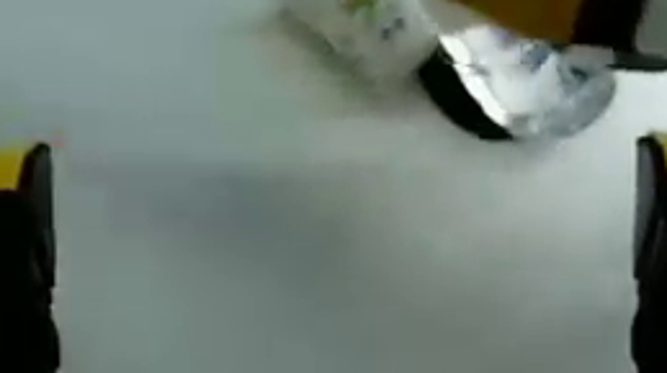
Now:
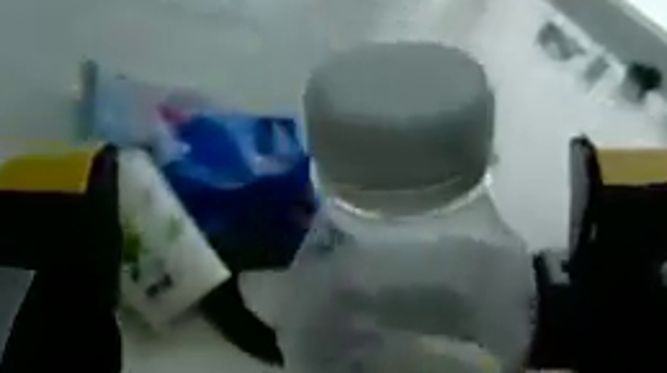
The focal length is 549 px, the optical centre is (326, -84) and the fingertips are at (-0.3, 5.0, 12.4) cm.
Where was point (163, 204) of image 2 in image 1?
out of view
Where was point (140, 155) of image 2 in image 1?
out of view
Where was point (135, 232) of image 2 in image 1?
out of view
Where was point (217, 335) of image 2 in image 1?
[428, 101]
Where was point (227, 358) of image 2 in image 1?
[437, 124]
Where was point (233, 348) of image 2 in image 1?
[442, 116]
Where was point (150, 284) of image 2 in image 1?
[383, 27]
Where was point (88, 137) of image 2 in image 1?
out of view
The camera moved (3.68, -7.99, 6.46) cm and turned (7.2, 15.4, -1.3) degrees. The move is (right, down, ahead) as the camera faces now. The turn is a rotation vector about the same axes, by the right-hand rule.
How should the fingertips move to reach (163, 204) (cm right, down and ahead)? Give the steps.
Same point in image 1: out of view, so can't triangulate
Depth by eye: about 23.7 cm
Right of the camera: about -8.1 cm
Down from the camera: about 14.3 cm
Offset = (right, down, depth) - fingertips = (-8.1, 14.3, 23.7) - (-0.3, 5.0, 12.4) = (-7.8, 9.3, 11.3) cm
Between the fingers? no
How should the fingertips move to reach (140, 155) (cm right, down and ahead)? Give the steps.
Same point in image 1: out of view, so can't triangulate
Depth by eye: about 25.7 cm
Right of the camera: about -9.8 cm
Down from the camera: about 12.6 cm
Offset = (right, down, depth) - fingertips = (-9.8, 12.6, 25.7) - (-0.3, 5.0, 12.4) = (-9.5, 7.6, 13.3) cm
Between the fingers? no
